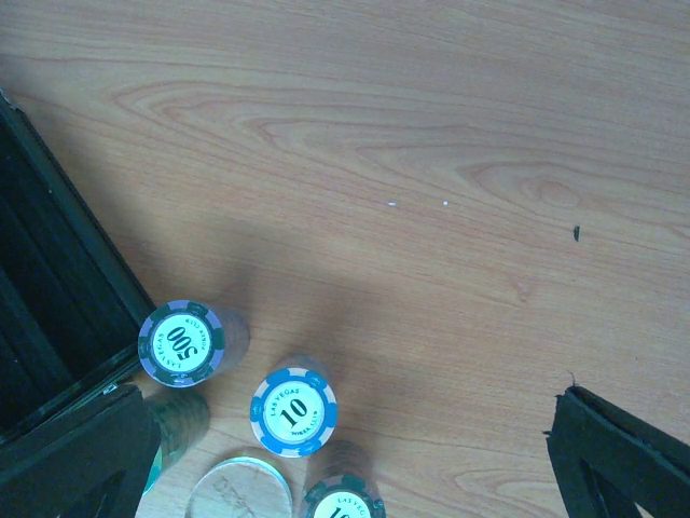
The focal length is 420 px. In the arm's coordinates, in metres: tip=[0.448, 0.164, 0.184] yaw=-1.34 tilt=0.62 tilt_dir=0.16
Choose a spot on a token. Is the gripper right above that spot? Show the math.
Token: pixel (293, 410)
Going straight down, the gripper lands at: (338, 359)
Offset right in the image ≈ -0.022 m
Offset up in the image ≈ -0.019 m
Image right, in the arm's axes = (cos(yaw), sin(yaw)) = (cos(-1.34), sin(-1.34)) = (0.229, -0.973)
Image up, in the arm's axes = (-sin(yaw), cos(yaw)) = (0.973, 0.229)
Move = offset right · image right + offset up · image up = -0.022 · (0.229, -0.973) + (-0.019) · (0.973, 0.229) = (-0.024, 0.017) m
Target = tip + move = (0.448, 0.164) + (-0.024, 0.017) = (0.424, 0.181) m
Distance to move = √((-0.024)² + 0.017²) = 0.029 m
Lined up (within 0.02 m)? 0.029 ≥ 0.02, so no
